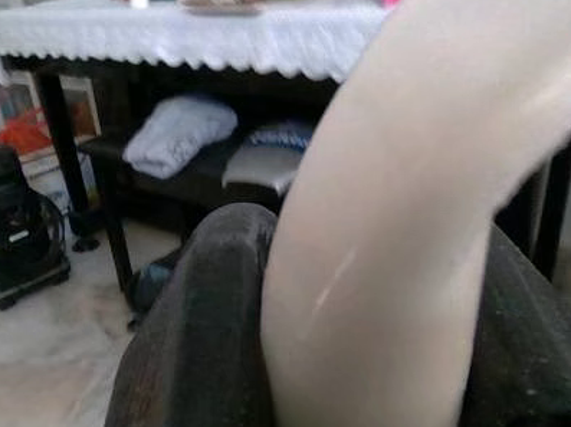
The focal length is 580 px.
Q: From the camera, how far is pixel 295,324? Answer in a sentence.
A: That's 0.057 meters.
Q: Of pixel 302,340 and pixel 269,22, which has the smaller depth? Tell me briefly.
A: pixel 302,340
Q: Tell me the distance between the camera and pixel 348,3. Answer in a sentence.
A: It's about 1.024 meters away.
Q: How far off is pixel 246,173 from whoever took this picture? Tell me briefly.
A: Depth: 1.081 meters.
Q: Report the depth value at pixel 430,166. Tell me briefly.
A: Roughly 0.061 meters.
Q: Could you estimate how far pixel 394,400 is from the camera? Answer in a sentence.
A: Its depth is about 0.057 meters.
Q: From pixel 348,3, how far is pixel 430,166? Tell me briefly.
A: Around 1.031 meters.
